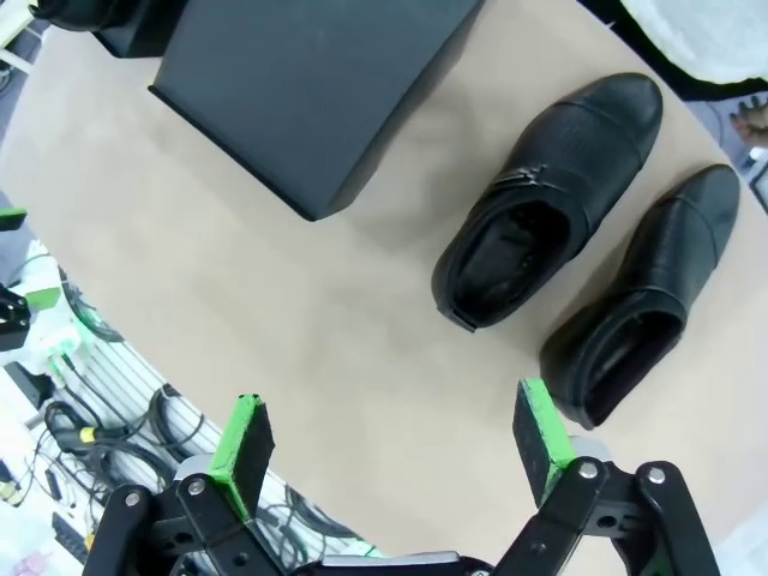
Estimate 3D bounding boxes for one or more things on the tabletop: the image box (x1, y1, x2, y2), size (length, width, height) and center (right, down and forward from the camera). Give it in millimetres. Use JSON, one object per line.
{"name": "black leather shoe", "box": [432, 73, 662, 331], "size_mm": [258, 85, 96], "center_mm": [134, -84, 311]}
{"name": "black leather shoe", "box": [540, 166, 740, 430], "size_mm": [262, 77, 97], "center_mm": [232, -8, 314]}

